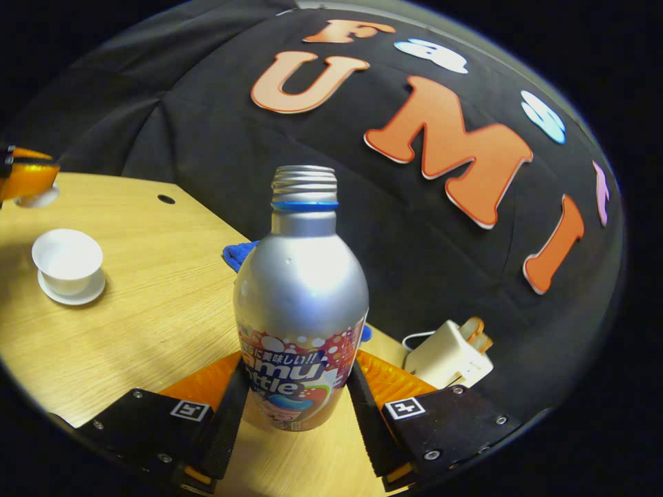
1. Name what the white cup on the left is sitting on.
A white saucer
2. From the camera's point of view, is the point at (458, 206) or the point at (296, 178) farther away?
The point at (458, 206)
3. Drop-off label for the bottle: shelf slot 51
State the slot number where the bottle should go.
Slot 51
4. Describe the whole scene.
A gripper with orange fingers holds a silver bottle with a colorful label above a light wooden table. A white cup on a saucer stands to the left, and a blue cloth and a white device are farther back. Behind the table is a black backdrop with large orange, blue and pink letters.
5. From this vantage point, how far off is the bottle seen at (301, 303)? In inches, please.
Approximately 3.0 inches
6. What distance is there between the counter seen at (139, 303) and the bottle seen at (301, 303)? In inches, please.
Approximately 10.1 inches
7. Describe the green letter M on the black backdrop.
The letter M on the black backdrop is orange, not green.
8. How much distance separates the camera from the counter seen at (139, 303)? In inches, please.
Approximately 7.5 inches
